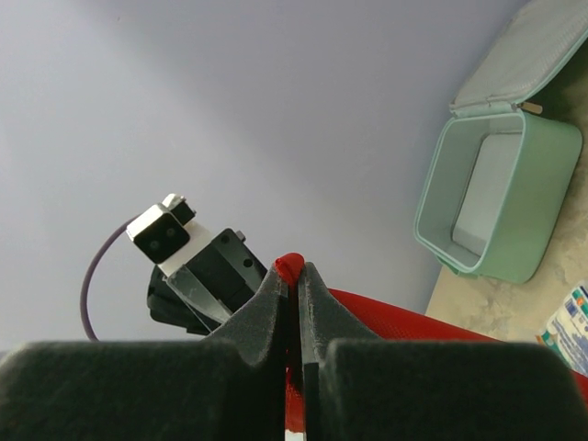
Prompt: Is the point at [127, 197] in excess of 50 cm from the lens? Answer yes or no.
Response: Yes.

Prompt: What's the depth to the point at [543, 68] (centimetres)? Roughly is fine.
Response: It's roughly 48 cm from the lens.

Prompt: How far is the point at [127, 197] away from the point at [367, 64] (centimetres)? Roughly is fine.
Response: Just about 52 cm.

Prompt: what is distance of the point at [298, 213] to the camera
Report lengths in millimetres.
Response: The camera is 792 mm from the point at [298, 213].

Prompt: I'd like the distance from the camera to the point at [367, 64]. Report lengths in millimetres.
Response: 724 mm.

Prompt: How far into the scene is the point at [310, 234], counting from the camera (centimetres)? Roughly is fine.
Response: Approximately 80 cm.

